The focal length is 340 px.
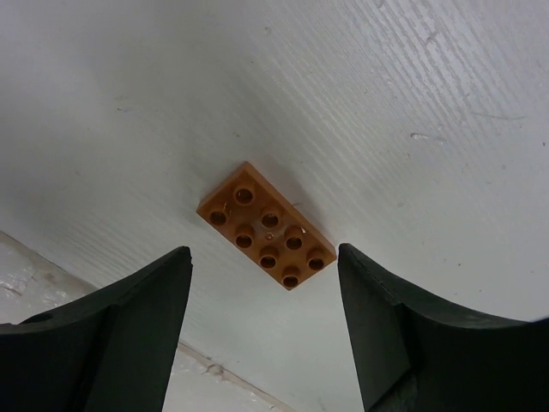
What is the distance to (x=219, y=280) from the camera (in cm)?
18.2

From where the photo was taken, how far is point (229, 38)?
12.4 centimetres

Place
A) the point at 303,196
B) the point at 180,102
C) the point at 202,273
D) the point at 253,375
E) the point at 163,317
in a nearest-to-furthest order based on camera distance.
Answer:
the point at 163,317 < the point at 180,102 < the point at 303,196 < the point at 202,273 < the point at 253,375

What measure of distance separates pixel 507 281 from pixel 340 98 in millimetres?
139

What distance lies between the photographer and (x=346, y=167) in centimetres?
15.0

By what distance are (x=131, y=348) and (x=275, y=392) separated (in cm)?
17.7

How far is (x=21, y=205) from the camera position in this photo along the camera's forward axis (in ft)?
0.52

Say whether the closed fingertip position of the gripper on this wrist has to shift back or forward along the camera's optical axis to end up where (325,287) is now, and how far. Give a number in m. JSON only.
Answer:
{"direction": "forward", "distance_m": 0.035}

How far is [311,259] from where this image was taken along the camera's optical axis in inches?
6.43

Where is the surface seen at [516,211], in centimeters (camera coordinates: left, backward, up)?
(-11.5, -16.1, -0.2)

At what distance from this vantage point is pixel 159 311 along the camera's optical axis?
10.6cm

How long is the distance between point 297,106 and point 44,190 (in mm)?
121

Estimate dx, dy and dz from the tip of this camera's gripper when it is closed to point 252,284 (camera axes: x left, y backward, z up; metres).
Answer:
(0.008, -0.035, -0.022)

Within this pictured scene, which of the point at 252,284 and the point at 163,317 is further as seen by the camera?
the point at 252,284

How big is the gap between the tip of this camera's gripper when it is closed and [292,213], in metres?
0.02

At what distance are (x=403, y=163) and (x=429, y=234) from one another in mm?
43

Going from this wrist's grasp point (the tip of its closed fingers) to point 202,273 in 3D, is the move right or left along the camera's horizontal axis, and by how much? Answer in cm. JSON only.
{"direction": "left", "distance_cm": 3.4}

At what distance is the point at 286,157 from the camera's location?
0.15m

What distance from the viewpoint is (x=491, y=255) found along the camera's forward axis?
0.571 feet

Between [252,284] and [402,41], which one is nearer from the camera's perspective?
[402,41]

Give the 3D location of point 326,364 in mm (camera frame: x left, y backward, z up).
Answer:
(-32, -218, -101)

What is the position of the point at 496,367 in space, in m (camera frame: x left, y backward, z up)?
(-0.031, -0.047, -0.023)

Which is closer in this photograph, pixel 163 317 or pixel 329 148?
pixel 163 317

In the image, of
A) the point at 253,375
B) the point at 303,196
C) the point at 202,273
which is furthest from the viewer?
the point at 253,375

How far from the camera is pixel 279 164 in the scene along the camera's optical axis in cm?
14.9

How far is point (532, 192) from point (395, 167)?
67 millimetres

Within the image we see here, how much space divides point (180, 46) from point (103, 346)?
104 mm
